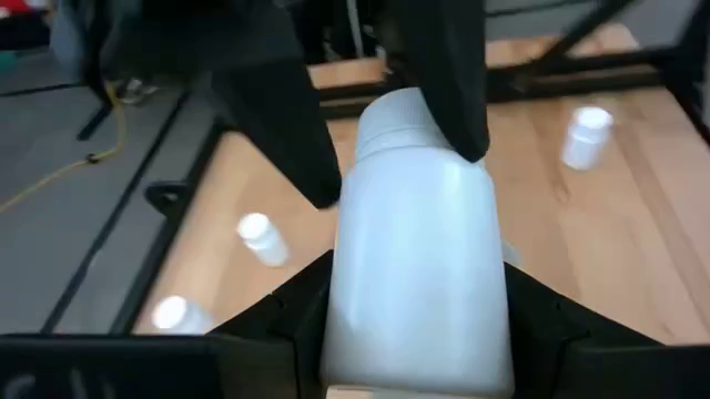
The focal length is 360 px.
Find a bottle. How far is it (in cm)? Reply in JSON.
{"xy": [417, 338], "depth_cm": 7.0}
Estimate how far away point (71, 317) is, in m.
1.58
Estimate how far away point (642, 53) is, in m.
0.53
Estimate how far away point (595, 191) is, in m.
0.45
